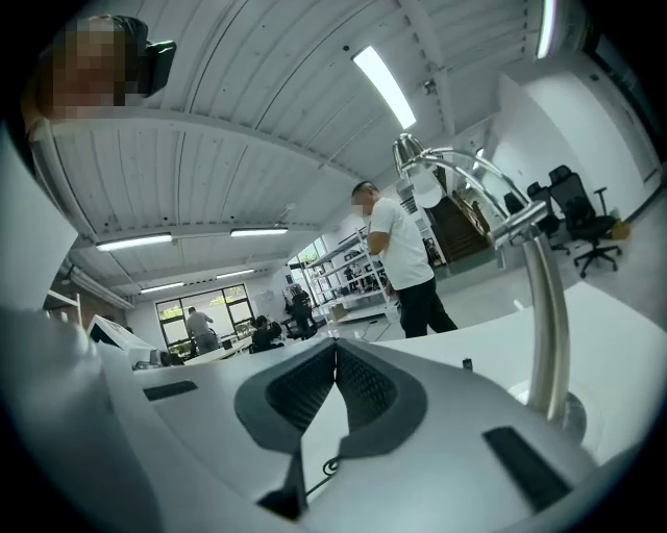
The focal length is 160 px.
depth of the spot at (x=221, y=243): 320 centimetres
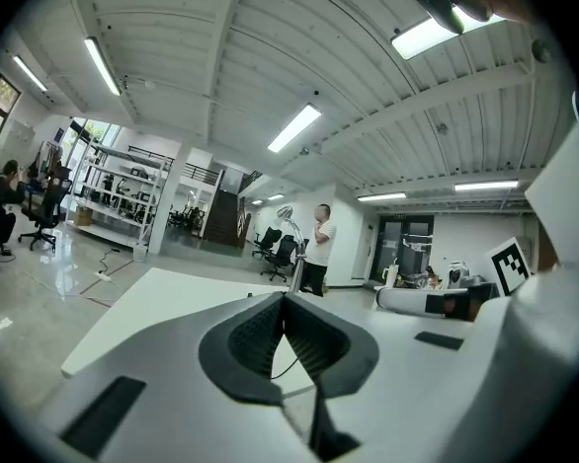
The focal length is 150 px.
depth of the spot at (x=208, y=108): 168 centimetres
